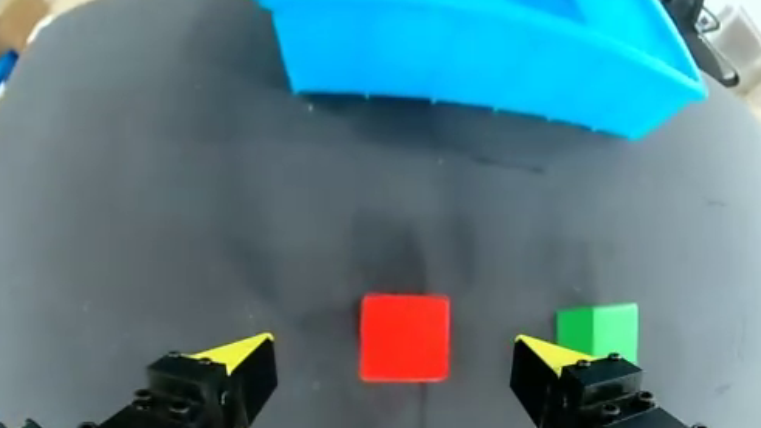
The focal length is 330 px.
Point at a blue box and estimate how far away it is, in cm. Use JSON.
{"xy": [468, 3], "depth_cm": 9.6}
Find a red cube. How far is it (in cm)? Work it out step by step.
Location: (406, 338)
Opposite edges: (358, 339), (450, 339)
Size in pixels = 450 - 358 = 92 px
Physical size ≈ 3.1 cm
Depth = focal length · physical size / size in pixels = 330 · 3.1 / 92 = 11.1 cm
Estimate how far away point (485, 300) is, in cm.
14.0
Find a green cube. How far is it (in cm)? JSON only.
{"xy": [597, 332], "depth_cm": 11.2}
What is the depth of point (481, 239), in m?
0.147
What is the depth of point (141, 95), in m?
0.146
